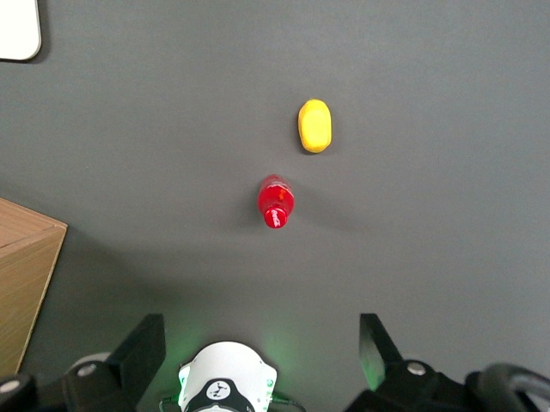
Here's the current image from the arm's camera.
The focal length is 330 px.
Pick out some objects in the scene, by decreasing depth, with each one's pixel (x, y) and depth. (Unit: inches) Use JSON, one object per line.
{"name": "yellow oval object", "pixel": [314, 130], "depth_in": 20.0}
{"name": "wooden box", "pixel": [31, 241], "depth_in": 19.0}
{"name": "red bottle", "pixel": [276, 202], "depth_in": 16.4}

